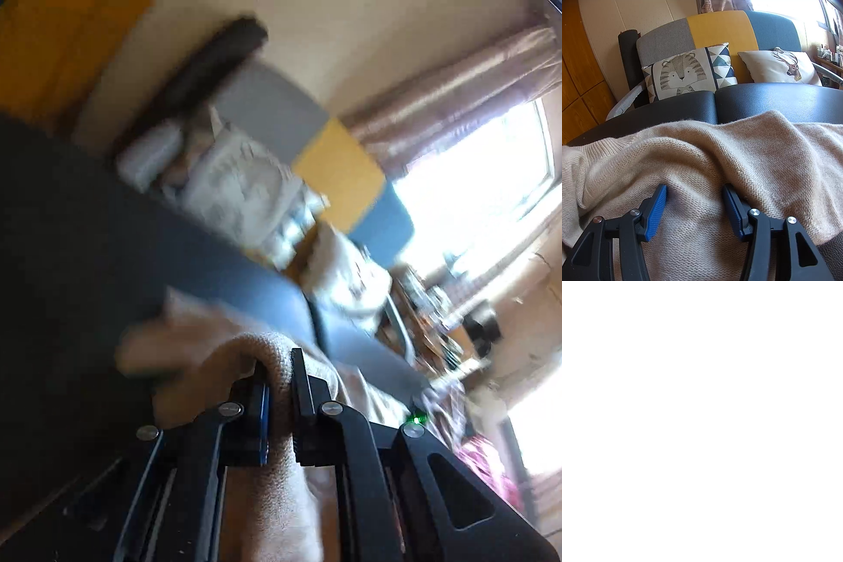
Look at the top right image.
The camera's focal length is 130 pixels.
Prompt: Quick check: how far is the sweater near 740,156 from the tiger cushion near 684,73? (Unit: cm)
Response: approximately 64.5 centimetres

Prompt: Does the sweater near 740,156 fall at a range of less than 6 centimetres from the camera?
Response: no

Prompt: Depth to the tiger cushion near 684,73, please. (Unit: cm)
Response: approximately 64.4 centimetres

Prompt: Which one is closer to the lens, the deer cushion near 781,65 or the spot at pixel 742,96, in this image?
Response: the spot at pixel 742,96

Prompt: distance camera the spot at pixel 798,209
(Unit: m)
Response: approximately 0.081 metres

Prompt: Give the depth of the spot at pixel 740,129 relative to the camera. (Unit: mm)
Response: approximately 169 millimetres

